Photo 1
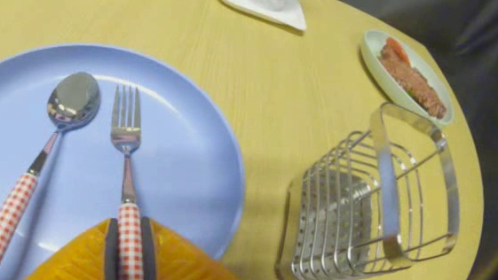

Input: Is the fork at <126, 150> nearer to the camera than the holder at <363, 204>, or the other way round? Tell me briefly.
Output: Should be the fork.
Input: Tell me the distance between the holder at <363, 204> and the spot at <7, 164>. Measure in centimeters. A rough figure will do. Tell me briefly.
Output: Around 28cm.
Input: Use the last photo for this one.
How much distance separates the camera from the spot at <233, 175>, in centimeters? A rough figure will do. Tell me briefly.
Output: Roughly 19cm.
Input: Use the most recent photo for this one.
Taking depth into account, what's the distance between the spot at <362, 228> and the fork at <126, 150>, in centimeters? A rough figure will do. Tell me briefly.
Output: About 20cm.
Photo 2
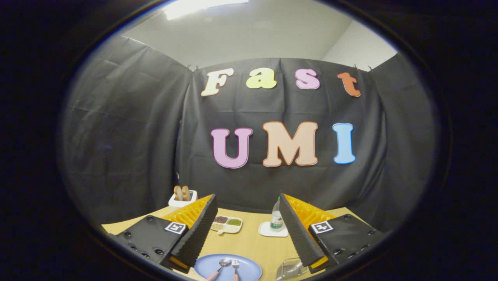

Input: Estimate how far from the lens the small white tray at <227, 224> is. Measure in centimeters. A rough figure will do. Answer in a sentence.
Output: The camera is 51cm from the small white tray at <227, 224>.
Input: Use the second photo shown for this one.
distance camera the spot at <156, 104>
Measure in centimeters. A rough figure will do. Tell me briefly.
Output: Somewhere near 71cm.
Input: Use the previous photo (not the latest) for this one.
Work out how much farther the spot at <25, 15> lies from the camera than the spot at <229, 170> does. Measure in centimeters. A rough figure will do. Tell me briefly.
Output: Roughly 3cm farther from the camera.
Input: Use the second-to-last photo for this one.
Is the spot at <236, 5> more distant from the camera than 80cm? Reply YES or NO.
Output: NO
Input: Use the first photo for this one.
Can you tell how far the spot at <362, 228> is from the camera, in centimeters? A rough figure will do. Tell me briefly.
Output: Approximately 22cm.
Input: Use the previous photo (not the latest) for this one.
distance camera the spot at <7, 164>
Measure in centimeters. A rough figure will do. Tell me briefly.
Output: About 14cm.
